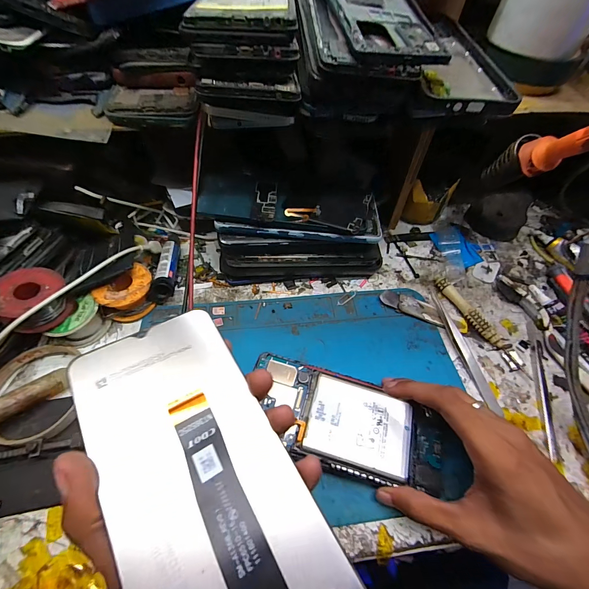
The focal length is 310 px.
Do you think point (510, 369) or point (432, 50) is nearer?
point (432, 50)

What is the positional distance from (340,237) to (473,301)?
0.173 m

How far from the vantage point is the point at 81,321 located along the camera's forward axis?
0.914ft

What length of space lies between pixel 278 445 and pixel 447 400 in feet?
0.401

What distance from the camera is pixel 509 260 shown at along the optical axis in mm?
376

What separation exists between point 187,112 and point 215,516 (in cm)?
27.8

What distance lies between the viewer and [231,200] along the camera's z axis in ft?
0.961

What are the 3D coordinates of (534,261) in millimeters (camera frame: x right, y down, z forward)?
(293, -40, 375)

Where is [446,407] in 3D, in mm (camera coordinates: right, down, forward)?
(98, 73, 197)

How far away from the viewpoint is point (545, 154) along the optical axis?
0.917ft

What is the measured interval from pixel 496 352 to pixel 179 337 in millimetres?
295

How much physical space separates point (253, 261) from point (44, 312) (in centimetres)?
18.8

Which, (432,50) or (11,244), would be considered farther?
(11,244)

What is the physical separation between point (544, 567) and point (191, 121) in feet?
1.261

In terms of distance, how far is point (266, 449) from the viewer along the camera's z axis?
136 mm

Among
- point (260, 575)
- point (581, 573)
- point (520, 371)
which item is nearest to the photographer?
point (260, 575)

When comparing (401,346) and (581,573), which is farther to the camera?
(401,346)

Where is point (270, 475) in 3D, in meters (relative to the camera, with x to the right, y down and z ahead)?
(-0.010, 0.077, 0.131)

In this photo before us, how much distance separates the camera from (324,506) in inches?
8.76

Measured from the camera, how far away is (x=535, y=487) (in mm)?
175

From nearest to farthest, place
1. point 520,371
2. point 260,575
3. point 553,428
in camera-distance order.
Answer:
point 260,575 < point 553,428 < point 520,371

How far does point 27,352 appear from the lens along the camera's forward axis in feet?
0.903

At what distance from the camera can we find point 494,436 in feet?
0.614
